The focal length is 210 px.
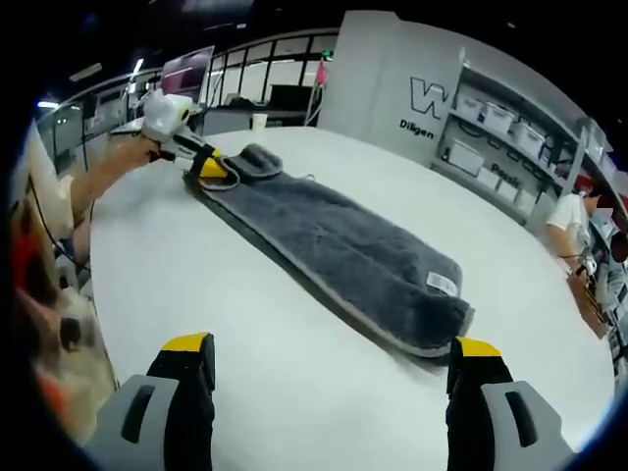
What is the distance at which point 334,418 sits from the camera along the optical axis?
11.6 centimetres

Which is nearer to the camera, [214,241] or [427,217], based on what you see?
[214,241]

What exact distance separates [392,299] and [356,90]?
2.888 metres

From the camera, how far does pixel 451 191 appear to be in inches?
26.66

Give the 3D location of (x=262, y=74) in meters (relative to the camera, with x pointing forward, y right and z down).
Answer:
(3.316, -1.387, -3.803)

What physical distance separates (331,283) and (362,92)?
2855 millimetres

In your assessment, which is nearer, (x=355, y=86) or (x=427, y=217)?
(x=427, y=217)

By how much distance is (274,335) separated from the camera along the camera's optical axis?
0.166m

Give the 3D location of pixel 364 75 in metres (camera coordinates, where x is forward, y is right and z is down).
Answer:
(2.002, 0.519, -2.207)

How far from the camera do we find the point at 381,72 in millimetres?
1904

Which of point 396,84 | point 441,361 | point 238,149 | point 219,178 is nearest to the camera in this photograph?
point 441,361

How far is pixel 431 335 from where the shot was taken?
15.6cm

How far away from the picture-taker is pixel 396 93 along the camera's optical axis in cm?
200.7

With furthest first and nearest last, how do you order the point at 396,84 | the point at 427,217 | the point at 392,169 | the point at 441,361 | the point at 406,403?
the point at 396,84 > the point at 392,169 > the point at 427,217 > the point at 441,361 > the point at 406,403

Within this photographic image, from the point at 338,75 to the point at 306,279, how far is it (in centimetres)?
299.6

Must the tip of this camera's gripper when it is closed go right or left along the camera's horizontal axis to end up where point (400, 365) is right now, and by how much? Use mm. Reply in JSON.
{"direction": "right", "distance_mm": 59}

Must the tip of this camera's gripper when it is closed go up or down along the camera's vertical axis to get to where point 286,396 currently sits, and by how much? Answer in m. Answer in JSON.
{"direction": "down", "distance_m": 0.061}

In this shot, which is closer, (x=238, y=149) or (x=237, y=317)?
(x=237, y=317)

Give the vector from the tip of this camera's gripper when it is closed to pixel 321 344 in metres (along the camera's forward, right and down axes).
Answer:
(0.040, -0.014, 0.033)

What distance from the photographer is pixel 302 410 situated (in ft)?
0.388

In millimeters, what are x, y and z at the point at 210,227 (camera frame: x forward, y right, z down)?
(260, -160, -24)

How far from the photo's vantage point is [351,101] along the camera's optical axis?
2279mm

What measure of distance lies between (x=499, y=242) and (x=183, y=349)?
67.4 centimetres

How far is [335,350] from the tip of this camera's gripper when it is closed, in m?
0.054

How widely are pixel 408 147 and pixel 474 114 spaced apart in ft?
3.432

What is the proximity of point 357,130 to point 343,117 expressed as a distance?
0.867ft

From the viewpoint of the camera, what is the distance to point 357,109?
91.43 inches
